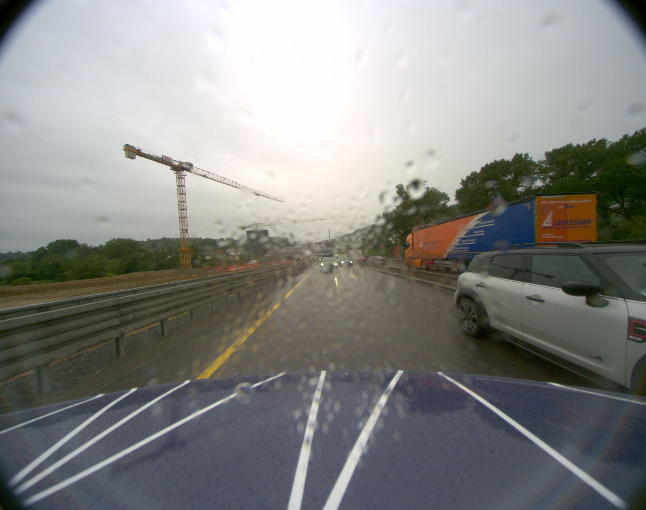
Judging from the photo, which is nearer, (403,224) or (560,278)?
(560,278)

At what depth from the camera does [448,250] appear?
1682 centimetres

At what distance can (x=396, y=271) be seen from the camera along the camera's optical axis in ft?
53.4

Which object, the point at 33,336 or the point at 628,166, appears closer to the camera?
the point at 33,336

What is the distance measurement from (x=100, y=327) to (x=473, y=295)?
5.92 m

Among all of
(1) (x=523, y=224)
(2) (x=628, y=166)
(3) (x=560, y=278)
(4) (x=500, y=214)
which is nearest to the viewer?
(3) (x=560, y=278)

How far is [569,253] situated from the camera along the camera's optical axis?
29.3 feet

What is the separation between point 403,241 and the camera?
229 ft

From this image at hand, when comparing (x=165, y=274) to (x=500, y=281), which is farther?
(x=165, y=274)

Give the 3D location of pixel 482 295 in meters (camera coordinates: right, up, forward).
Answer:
(2.53, -0.61, 3.63)

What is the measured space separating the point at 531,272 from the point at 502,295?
19.1 inches

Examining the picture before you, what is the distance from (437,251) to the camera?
18429mm

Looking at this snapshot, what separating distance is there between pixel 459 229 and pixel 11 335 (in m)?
18.2

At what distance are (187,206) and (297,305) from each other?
7983 cm

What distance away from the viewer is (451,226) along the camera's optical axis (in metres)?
16.3

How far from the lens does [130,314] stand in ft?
13.1

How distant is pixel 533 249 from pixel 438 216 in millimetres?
66868

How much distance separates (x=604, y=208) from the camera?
890 cm

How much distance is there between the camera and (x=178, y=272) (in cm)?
4431

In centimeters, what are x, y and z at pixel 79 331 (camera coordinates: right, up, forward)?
(-342, -103, 317)

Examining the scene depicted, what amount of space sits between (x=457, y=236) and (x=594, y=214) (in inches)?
268

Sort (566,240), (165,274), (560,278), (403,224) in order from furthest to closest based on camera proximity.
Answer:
(403,224), (165,274), (566,240), (560,278)

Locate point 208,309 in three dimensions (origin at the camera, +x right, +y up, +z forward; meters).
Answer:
(-3.44, -1.54, 6.77)
